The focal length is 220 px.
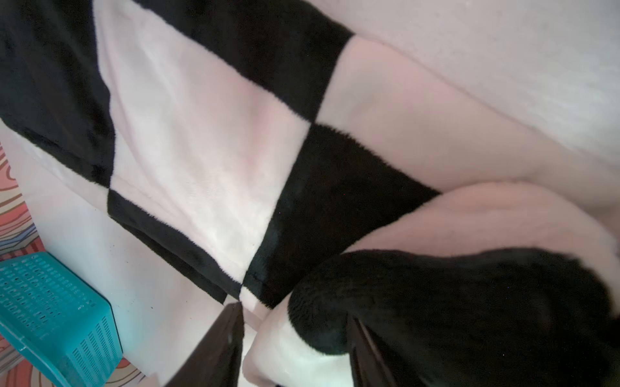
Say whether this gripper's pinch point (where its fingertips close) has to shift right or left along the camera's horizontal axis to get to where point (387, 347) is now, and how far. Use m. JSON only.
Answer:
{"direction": "right", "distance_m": 0.025}

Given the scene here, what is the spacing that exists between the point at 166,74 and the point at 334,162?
0.117 meters

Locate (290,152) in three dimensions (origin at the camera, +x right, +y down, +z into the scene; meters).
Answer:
(-0.008, -0.022, 0.128)

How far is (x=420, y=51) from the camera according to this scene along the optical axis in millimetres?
98

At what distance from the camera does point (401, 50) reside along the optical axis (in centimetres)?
10.0

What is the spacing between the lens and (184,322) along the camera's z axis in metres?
0.333

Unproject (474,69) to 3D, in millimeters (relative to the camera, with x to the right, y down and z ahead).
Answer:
(74, -50, 94)

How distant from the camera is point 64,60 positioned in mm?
161

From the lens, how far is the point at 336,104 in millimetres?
111

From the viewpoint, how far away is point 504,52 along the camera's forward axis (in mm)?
89

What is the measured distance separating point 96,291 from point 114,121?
1.532 ft

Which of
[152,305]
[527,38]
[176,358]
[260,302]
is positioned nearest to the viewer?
[527,38]

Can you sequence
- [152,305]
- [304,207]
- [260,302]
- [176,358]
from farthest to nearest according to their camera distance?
1. [176,358]
2. [152,305]
3. [260,302]
4. [304,207]

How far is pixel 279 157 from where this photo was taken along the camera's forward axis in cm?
13.1

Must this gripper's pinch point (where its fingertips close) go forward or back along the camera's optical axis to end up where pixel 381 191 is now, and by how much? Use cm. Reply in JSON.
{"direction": "forward", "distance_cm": 2.6}

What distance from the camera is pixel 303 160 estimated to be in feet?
0.421

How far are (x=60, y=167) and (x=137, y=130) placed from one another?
15.7cm

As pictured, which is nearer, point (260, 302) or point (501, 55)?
point (501, 55)

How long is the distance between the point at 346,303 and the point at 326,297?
0.011 m

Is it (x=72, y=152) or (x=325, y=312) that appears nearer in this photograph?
(x=325, y=312)

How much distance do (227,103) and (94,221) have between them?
332 millimetres

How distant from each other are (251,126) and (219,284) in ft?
0.506

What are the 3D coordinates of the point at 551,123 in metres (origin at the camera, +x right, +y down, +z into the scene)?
(0.105, -0.028, 0.092)

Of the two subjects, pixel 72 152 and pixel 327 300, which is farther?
pixel 72 152

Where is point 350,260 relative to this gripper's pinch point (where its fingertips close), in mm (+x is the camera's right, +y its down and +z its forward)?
(20, -23, 0)

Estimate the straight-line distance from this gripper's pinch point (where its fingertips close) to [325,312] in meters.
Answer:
0.009

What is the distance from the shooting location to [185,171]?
15.6cm
